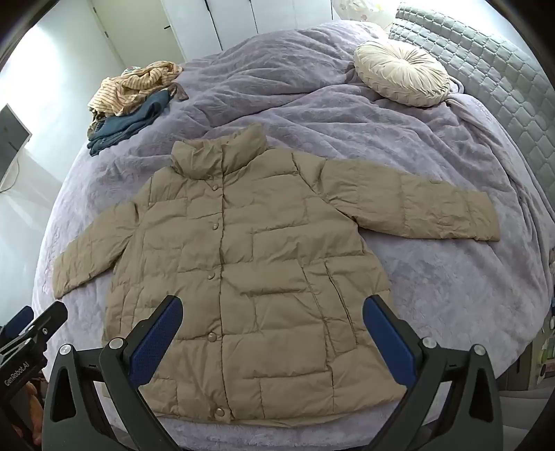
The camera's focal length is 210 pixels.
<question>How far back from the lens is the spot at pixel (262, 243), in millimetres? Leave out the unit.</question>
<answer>363</answer>
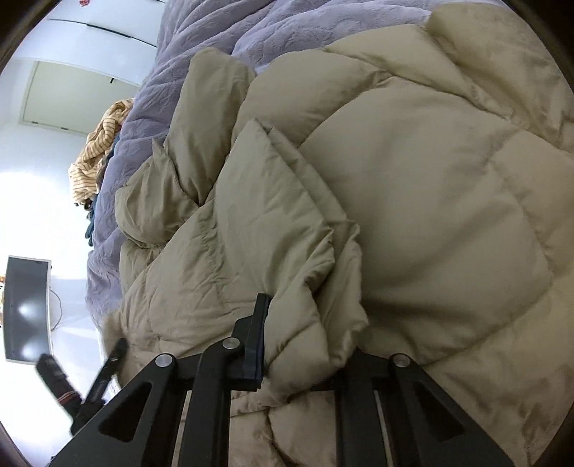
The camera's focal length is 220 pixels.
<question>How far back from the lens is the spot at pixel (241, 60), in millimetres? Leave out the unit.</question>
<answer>205</answer>
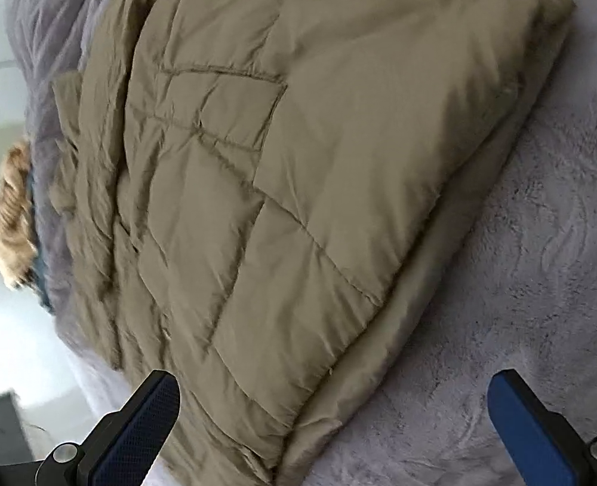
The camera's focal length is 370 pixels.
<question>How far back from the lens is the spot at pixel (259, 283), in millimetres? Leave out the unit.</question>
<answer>162</answer>
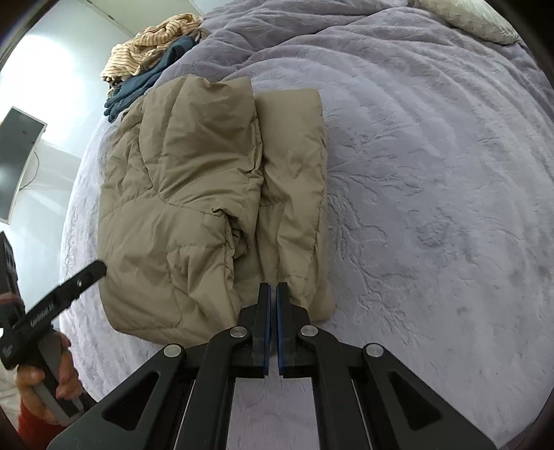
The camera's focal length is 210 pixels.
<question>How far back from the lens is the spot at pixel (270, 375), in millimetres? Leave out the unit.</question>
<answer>188</answer>
